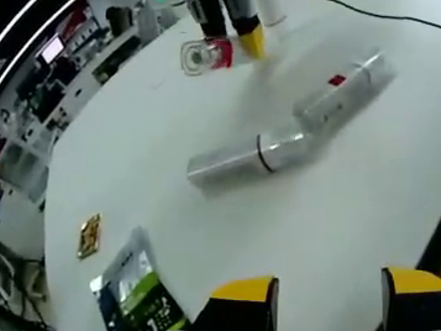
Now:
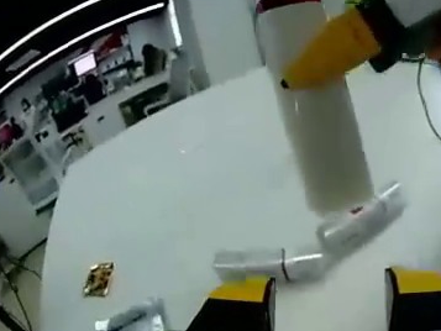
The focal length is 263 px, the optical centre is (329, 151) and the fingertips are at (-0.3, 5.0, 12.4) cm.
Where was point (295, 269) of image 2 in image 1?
[275, 156]
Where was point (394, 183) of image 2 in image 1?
[377, 51]
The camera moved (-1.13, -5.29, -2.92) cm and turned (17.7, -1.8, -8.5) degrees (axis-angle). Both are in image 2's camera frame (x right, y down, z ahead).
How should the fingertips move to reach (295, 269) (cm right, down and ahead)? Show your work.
In image 1: (275, 156)
Lens distortion: too large to triangulate
Estimated depth ≈ 24.1 cm
Right of the camera ≈ -3.3 cm
Down from the camera ≈ 11.7 cm
Offset = (right, down, depth) - fingertips = (-3.3, 11.7, 24.1) - (-0.3, 5.0, 12.4) = (-3.0, 6.7, 11.7) cm
Would closing now pinch that exact spot? no
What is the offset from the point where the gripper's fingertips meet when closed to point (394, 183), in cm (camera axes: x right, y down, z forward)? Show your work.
In image 1: (377, 51)
Lens distortion: too large to triangulate
Estimated depth ≈ 32.2 cm
Right of the camera ≈ 8.2 cm
Down from the camera ≈ 4.0 cm
Offset = (right, down, depth) - fingertips = (8.2, 4.0, 32.2) - (-0.3, 5.0, 12.4) = (8.5, -1.0, 19.8) cm
Would closing now pinch that exact spot? no
